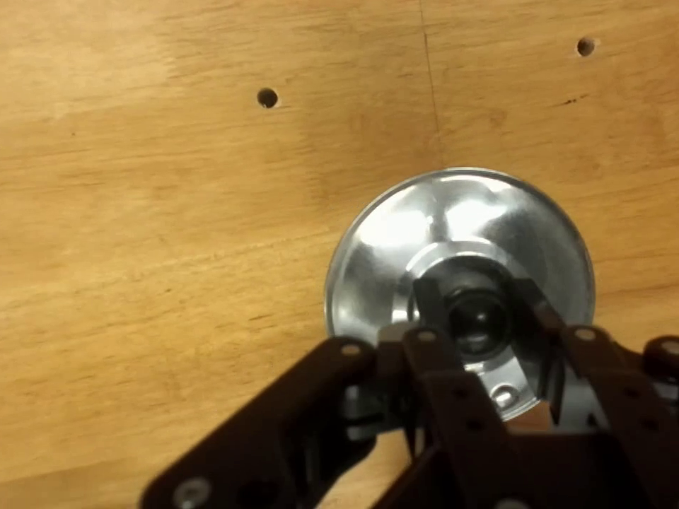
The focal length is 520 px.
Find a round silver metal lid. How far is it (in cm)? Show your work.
Location: (460, 213)
Edges: (330, 263), (581, 239)
Apparent size = sqrt((581 - 330)^2 + (263 - 239)^2) = 252 px
Actual size: about 8.5 cm
Depth = focal length * actual size / apparent size = 520 * 8.5 / 252 = 17.5 cm
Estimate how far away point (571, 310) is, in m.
0.180
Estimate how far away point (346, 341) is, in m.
0.120
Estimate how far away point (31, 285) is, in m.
0.254
